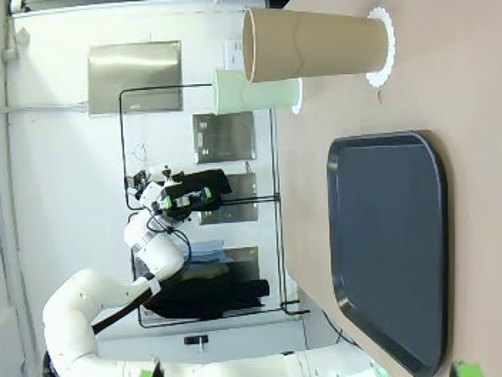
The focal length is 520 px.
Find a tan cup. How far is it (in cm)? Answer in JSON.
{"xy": [287, 43], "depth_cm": 53.0}
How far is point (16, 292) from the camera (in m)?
3.753
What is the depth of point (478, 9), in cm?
38.4
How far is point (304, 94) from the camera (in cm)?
91.5
